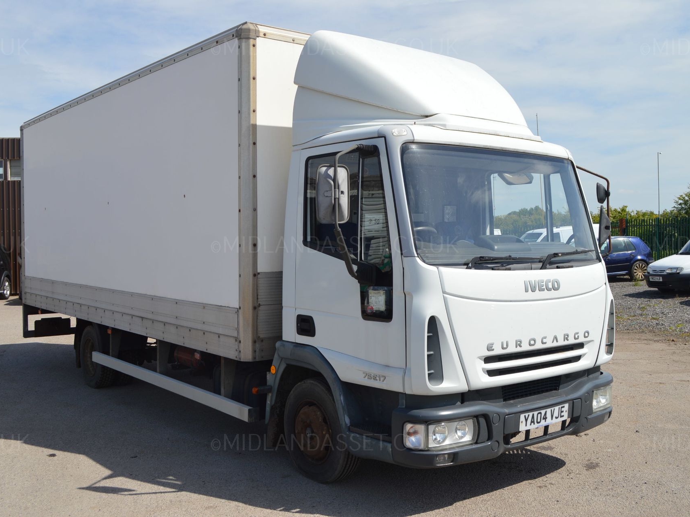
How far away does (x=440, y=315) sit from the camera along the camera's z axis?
13.0 ft

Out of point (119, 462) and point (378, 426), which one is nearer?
point (378, 426)

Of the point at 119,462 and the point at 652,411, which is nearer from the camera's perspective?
the point at 119,462

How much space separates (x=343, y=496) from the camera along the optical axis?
4.68m

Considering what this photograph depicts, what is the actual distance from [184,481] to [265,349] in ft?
4.03

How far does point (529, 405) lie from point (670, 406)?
3621mm

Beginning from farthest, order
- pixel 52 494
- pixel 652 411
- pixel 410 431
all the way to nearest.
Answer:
pixel 652 411
pixel 52 494
pixel 410 431

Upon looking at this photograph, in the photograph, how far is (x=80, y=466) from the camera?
5493 millimetres

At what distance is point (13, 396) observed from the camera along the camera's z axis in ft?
26.4

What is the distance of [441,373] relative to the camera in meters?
3.98

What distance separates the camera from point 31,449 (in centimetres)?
593

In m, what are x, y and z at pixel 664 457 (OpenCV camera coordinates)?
(2.68, 1.67, 5.43)

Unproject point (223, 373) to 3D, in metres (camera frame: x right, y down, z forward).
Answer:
(-1.07, 1.01, 5.61)

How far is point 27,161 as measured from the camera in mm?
9567

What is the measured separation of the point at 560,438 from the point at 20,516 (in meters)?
4.60

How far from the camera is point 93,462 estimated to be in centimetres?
560

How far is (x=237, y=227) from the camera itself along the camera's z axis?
17.0ft

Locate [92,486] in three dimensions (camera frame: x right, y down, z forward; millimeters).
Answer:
(-1990, 1798, 5024)

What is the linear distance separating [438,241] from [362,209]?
0.56 metres

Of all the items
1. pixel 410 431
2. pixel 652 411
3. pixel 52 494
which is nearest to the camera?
pixel 410 431

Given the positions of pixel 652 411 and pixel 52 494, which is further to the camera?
pixel 652 411

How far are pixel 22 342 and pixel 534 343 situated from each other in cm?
1136

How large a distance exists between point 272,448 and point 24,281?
6.26 meters
